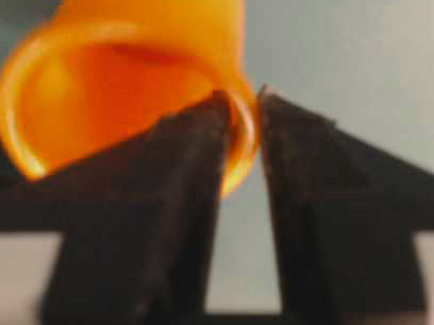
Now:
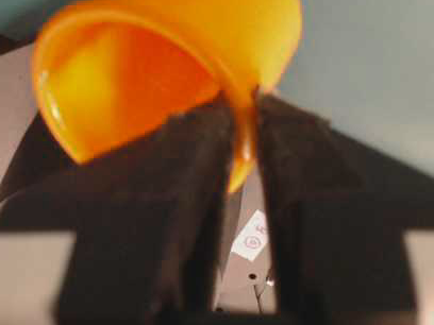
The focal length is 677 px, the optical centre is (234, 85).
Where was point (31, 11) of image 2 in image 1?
out of view
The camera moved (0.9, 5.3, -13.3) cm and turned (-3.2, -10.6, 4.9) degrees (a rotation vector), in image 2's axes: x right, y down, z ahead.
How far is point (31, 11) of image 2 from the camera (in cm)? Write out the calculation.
In image 1: out of view, so can't triangulate
Depth ~ 37.8 cm
